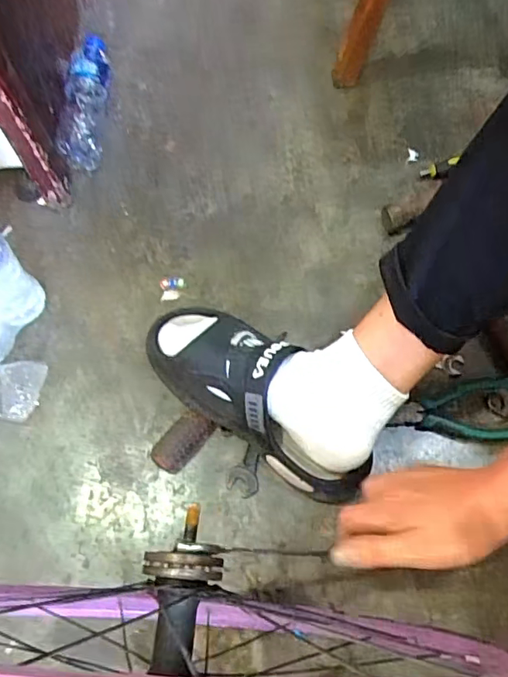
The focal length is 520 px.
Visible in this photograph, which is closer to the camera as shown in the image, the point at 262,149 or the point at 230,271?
the point at 230,271

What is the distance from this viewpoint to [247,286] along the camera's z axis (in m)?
0.669

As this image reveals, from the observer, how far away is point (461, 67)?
81.0cm

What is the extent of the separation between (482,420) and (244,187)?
0.433 m

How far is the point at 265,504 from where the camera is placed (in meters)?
0.566

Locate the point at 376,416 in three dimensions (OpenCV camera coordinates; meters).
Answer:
(0.116, 0.074, 0.495)

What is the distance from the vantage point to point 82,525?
1.851ft

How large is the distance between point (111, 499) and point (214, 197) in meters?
0.416

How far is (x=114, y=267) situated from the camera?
68.7 centimetres

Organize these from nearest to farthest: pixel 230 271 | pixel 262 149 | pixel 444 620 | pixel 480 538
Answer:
pixel 480 538, pixel 444 620, pixel 230 271, pixel 262 149

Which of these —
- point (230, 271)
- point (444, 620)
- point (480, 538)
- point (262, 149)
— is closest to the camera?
point (480, 538)

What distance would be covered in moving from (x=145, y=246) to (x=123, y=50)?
359 millimetres

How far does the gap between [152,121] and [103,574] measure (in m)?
0.612

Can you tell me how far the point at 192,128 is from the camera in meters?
0.769

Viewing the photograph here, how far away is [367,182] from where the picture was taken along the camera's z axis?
729 mm

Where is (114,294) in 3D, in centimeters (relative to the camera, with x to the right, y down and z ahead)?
(-17.8, -5.6, 67.0)

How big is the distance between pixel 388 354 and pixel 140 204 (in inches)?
16.78

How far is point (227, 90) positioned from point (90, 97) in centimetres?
19.9

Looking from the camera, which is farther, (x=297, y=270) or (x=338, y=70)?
(x=338, y=70)

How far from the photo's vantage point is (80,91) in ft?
2.471

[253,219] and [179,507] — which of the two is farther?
[253,219]

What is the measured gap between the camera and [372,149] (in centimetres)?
74.1

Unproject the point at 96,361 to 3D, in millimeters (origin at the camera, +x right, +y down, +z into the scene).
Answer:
(-191, 28, 635)
